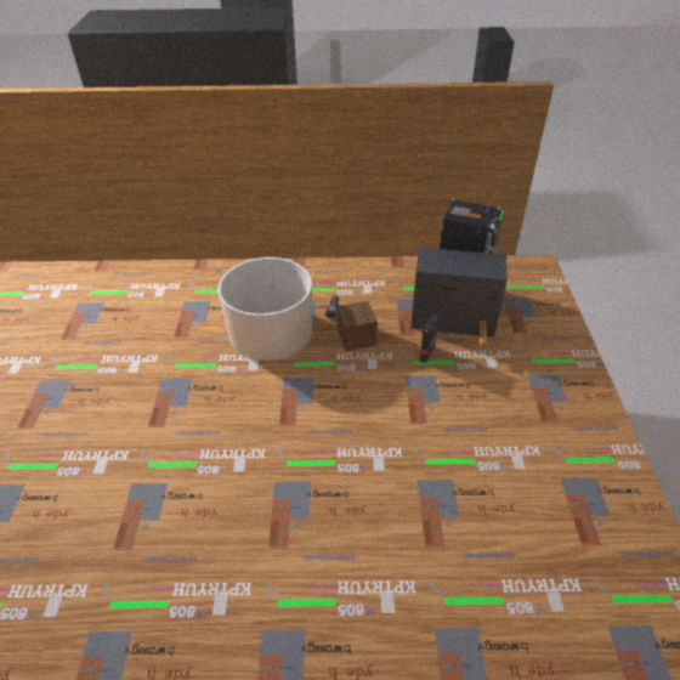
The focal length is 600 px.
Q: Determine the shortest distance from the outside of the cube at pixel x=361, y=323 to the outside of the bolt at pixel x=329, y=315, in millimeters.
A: around 26 millimetres
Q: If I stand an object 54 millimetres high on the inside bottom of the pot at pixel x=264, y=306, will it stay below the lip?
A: yep
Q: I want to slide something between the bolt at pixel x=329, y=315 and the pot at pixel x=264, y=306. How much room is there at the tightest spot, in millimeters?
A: around 28 millimetres
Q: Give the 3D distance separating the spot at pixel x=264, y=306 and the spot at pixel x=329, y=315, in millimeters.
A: around 131 millimetres
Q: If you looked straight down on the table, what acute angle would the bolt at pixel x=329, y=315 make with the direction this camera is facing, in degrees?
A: around 10 degrees
